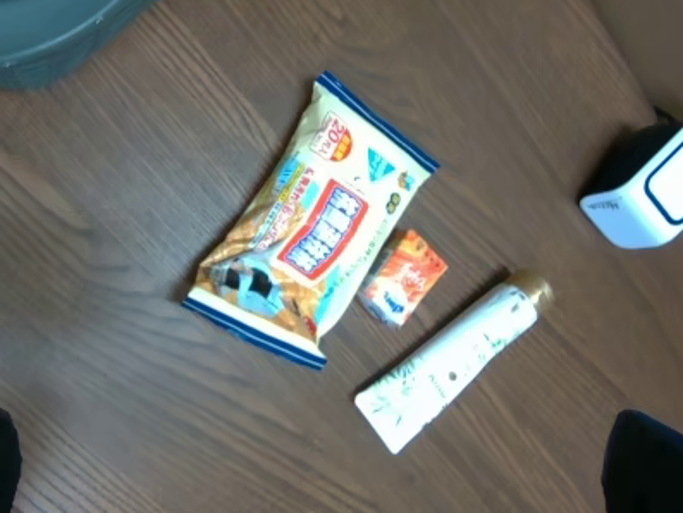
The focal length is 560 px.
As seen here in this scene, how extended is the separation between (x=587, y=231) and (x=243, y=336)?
0.408 m

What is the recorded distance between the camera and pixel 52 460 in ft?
1.336

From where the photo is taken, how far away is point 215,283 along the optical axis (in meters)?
0.427

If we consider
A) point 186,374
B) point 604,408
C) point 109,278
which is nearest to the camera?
point 109,278

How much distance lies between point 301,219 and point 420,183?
0.148 meters

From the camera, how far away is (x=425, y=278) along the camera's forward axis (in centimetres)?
50.7

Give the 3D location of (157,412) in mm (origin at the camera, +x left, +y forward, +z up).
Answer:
(147, 439, -124)

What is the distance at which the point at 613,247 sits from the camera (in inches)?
25.55

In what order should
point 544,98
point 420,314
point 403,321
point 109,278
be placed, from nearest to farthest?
point 109,278, point 403,321, point 420,314, point 544,98

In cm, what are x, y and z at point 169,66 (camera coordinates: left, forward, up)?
(13.6, 42.8, 15.0)

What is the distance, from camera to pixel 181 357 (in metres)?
0.444

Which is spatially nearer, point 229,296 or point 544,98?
point 229,296

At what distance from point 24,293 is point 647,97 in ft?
2.218

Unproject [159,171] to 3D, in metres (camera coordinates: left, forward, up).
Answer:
(0.144, 0.429, 0.067)

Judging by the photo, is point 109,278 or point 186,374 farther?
point 186,374

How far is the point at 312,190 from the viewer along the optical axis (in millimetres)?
445

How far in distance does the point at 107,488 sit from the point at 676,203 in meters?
0.594

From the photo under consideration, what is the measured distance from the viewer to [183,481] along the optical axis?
0.450 metres

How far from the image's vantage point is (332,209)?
1.481 feet

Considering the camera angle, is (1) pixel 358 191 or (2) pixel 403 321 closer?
(1) pixel 358 191

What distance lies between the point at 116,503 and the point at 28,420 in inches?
3.76

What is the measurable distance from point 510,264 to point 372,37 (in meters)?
0.265

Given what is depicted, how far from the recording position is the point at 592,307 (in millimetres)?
641
